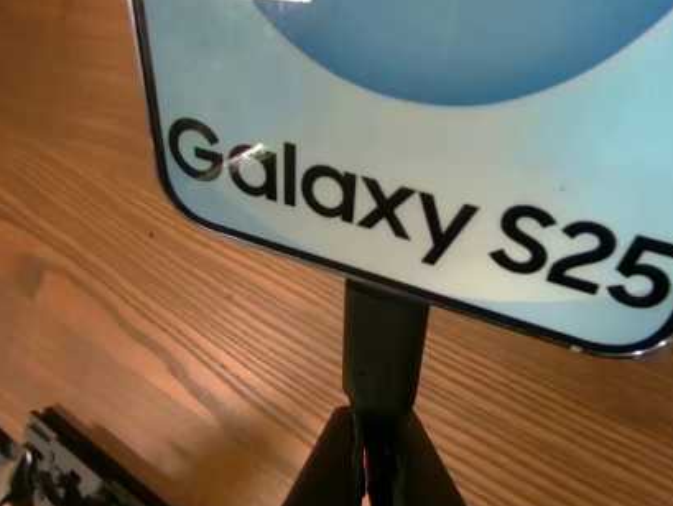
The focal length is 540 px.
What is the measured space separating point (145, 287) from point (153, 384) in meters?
0.082

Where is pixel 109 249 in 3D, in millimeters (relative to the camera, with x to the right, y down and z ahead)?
(-203, -4, 496)

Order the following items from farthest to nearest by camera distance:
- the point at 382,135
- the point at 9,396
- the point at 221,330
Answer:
the point at 9,396 > the point at 221,330 > the point at 382,135

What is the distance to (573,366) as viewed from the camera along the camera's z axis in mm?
295

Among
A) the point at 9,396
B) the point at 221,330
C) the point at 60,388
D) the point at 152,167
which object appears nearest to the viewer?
the point at 221,330

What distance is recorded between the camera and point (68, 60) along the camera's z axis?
534 millimetres

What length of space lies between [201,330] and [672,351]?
0.330 meters

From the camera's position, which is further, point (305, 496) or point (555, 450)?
point (555, 450)

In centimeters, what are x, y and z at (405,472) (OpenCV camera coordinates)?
(0.9, 2.8, 6.9)

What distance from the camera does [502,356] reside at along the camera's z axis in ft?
1.036

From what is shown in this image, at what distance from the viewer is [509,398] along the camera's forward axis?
0.313 m

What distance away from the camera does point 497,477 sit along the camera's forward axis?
1.037ft

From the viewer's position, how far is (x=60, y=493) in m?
0.473

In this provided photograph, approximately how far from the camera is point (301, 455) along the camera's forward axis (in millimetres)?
387

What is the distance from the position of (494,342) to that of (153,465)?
311 millimetres

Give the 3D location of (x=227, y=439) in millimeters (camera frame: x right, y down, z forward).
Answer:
(-83, 143, 422)

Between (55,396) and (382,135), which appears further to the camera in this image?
(55,396)

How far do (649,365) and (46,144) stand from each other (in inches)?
21.92

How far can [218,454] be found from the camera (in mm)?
427

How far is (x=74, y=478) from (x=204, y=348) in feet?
0.546

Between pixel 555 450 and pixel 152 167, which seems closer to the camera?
pixel 555 450

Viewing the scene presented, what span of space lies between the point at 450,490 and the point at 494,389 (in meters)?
0.272

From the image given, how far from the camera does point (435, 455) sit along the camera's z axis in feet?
0.241
